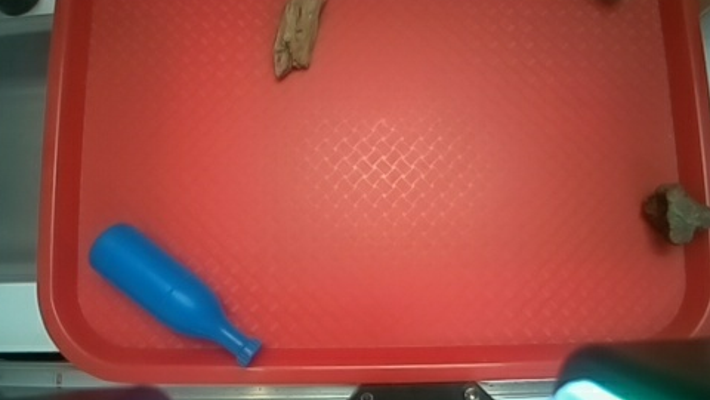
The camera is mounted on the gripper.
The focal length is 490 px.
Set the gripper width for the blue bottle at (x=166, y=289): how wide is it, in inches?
It's about 1.3 in across.
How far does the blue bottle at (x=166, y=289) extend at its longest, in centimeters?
Approximately 11.3 cm.
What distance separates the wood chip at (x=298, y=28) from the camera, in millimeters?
Depth: 294 mm.
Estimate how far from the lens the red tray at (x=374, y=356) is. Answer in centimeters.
About 28.3 cm from the camera.
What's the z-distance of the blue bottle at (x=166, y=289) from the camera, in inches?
Its depth is about 10.7 in.
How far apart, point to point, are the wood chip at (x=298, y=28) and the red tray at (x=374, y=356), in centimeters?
Around 20.2 cm, point to point.
